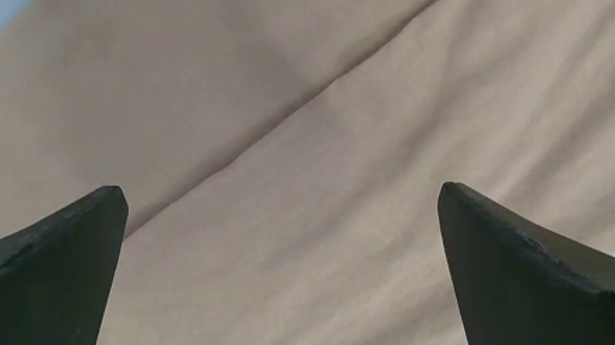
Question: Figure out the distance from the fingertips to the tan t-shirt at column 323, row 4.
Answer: Around 0.080 m.

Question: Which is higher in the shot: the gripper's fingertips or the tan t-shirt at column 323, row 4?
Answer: The tan t-shirt at column 323, row 4.

